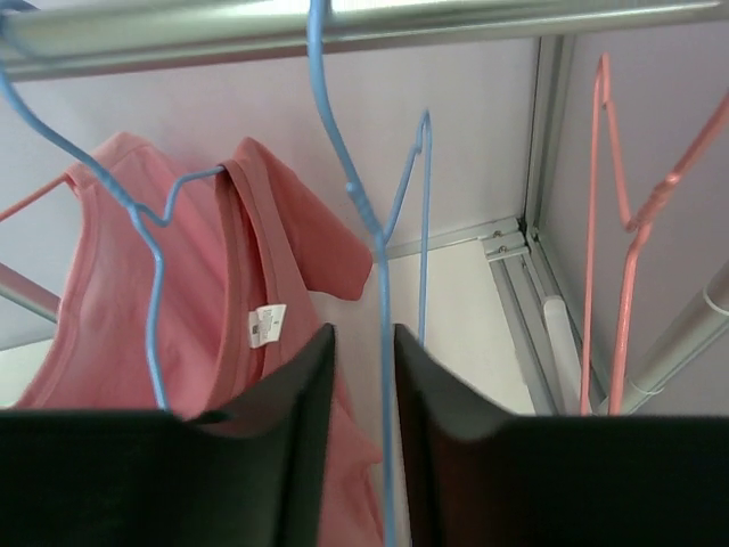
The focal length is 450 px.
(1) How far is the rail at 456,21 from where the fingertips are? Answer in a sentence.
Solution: Distance from the claw tips to the rail at 456,21 is estimated at 3.6 inches.
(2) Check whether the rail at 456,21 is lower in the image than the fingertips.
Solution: No.
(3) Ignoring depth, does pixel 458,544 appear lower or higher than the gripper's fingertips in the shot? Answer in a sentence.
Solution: Pixel 458,544 is lower in the shot.
